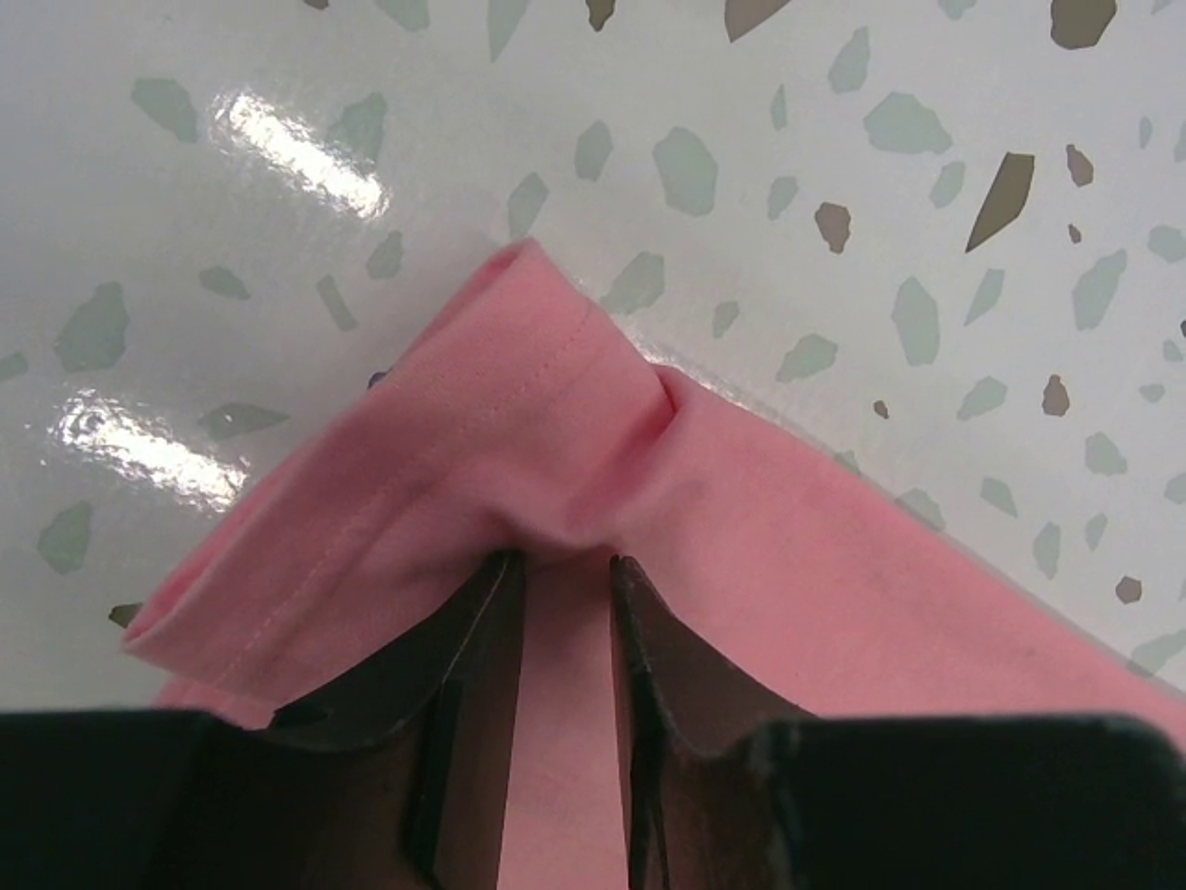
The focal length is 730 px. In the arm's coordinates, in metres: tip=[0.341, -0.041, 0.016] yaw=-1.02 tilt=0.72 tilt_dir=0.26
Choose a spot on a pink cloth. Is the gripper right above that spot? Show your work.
Pink cloth: at (525, 431)
Spot straight below the gripper: (563, 567)
Gap right in the image ≈ -0.008 m
Gap up in the image ≈ 0.029 m
Image right, in the arm's axes = (cos(yaw), sin(yaw)) = (cos(-1.02), sin(-1.02)) = (0.523, -0.852)
Image up, in the arm's axes = (-sin(yaw), cos(yaw)) = (0.852, 0.523)
Move = gap right × image right + gap up × image up = -0.008 × (0.523, -0.852) + 0.029 × (0.852, 0.523) = (0.021, 0.022) m
Goal = tip + move = (0.341, -0.041) + (0.021, 0.022) = (0.362, -0.019) m
Length of the move = √(0.021² + 0.022²) = 0.030 m
Lined up (within 0.02 m)? 0.030 ≥ 0.02, so no
